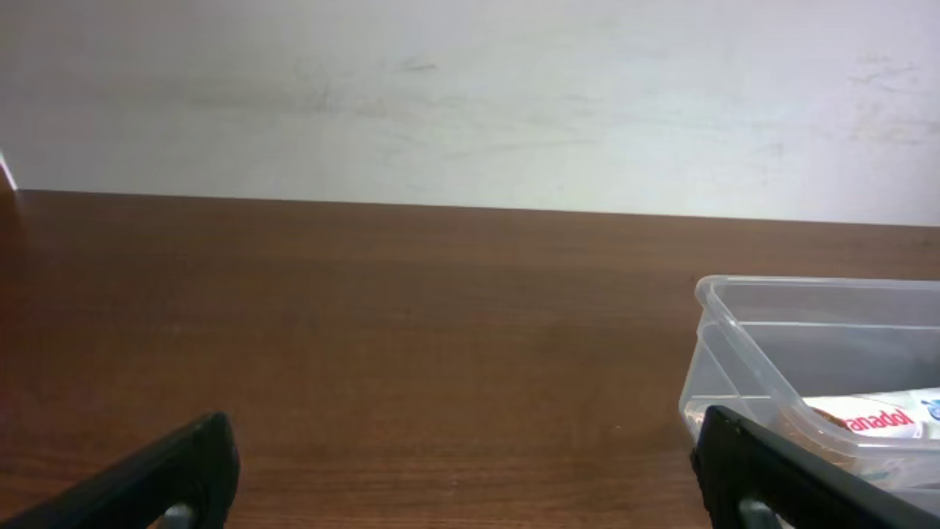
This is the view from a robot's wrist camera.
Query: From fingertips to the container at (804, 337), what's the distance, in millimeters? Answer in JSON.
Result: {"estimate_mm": 310}
